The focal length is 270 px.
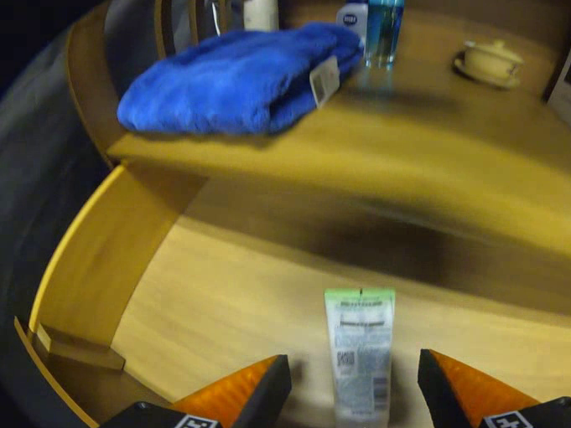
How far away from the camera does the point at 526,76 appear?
0.255m

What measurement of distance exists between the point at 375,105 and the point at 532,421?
0.270m

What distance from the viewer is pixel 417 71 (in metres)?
0.291

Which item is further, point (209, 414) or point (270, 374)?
point (270, 374)

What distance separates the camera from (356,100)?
23.2 centimetres

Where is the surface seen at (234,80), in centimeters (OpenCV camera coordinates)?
(-4.4, -11.3, 18.0)

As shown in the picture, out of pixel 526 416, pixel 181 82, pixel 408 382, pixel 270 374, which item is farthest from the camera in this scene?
pixel 181 82

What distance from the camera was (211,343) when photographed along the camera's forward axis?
0.696 ft

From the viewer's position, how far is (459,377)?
8.3cm

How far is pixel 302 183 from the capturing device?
0.573 ft

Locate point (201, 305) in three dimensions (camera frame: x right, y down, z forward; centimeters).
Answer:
(-8.2, 9.1, 23.4)

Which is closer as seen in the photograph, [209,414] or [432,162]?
[209,414]

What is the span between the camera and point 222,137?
212 millimetres

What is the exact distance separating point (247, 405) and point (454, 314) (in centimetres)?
18.5

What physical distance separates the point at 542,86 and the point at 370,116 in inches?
12.78

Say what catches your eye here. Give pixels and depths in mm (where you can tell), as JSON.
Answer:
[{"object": "folded blue towel", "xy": [231, 82], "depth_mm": 180}, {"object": "open drawer", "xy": [97, 266]}, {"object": "flat squeeze tube", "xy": [359, 367]}, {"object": "clear blue tumbler", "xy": [385, 23]}, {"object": "lidded cream cup", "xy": [491, 61]}, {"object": "wooden countertop", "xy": [483, 166], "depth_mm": 158}]

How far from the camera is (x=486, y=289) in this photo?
0.186m

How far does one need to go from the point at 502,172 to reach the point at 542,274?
145mm
